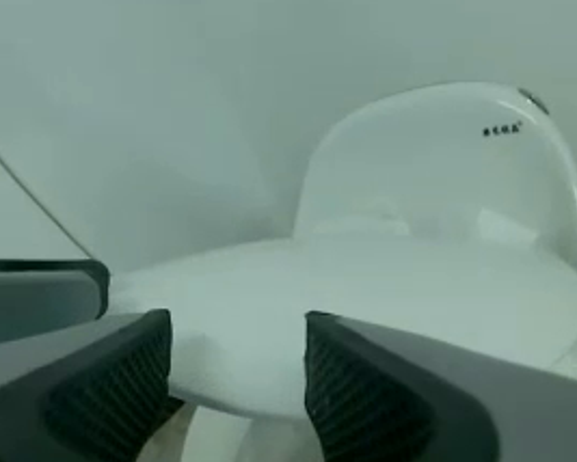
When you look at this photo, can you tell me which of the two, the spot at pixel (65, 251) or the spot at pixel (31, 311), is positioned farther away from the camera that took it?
spot at pixel (65, 251)
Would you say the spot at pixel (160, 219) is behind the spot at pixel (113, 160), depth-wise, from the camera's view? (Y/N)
Y
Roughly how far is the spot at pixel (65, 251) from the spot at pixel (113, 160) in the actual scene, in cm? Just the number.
25.4
